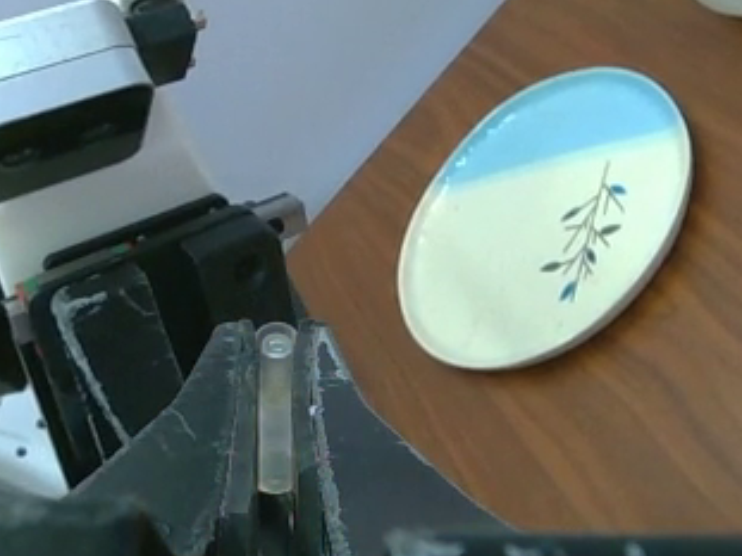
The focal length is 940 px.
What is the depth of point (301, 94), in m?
0.762
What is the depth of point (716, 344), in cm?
44.4
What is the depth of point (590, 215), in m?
0.537
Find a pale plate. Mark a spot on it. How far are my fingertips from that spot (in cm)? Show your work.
Where the fingertips would meet: pixel (277, 342), depth ≈ 14.9 cm
Pale plate: pixel (545, 225), depth ≈ 56.2 cm
Forward = object depth - fingertip depth = 56.2 - 14.9 = 41.3 cm
Right of the fingertips ≈ 15.6 cm
Down from the fingertips ≈ -2.0 cm
Distance = √(forward² + right² + down²) = √(41.3² + 15.6² + (-2.0)²) = 44.2 cm
